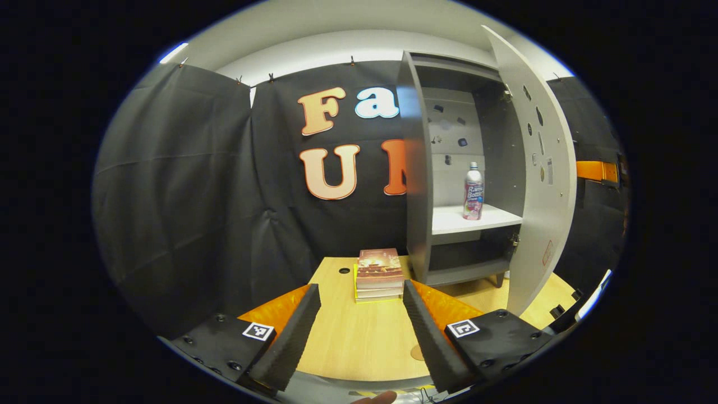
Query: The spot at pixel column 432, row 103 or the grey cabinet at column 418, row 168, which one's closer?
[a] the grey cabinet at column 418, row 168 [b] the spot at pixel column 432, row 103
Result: a
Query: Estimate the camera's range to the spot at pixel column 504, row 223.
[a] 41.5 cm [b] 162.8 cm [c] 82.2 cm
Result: a
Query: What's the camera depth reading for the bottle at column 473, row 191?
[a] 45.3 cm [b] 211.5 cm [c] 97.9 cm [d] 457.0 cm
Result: a
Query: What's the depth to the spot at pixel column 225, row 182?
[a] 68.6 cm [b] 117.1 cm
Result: a
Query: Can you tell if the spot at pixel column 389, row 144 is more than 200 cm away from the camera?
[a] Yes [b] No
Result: b
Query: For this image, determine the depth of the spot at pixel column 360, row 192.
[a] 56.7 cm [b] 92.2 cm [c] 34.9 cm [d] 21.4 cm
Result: b
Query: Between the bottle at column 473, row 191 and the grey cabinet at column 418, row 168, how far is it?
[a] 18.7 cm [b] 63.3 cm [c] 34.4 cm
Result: a
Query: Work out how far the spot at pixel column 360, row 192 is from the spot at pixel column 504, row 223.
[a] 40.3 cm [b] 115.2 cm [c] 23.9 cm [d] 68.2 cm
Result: d
